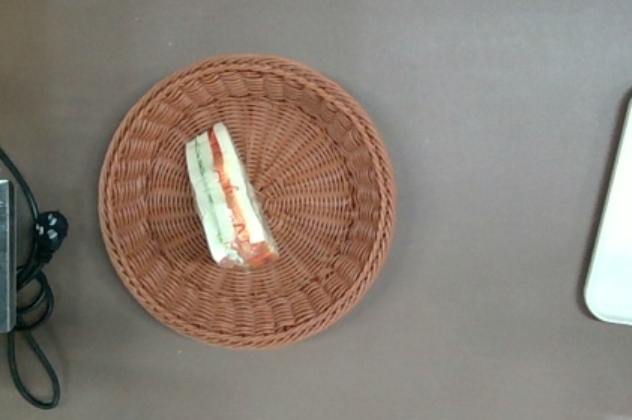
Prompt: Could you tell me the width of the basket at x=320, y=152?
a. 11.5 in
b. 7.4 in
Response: a. 11.5 in

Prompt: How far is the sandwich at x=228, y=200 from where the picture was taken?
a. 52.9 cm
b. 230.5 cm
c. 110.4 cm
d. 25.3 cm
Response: a. 52.9 cm

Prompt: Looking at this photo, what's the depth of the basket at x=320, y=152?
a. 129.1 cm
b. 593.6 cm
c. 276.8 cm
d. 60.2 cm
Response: d. 60.2 cm

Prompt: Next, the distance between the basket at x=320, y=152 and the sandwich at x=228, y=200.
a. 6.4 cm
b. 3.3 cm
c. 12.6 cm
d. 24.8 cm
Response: c. 12.6 cm

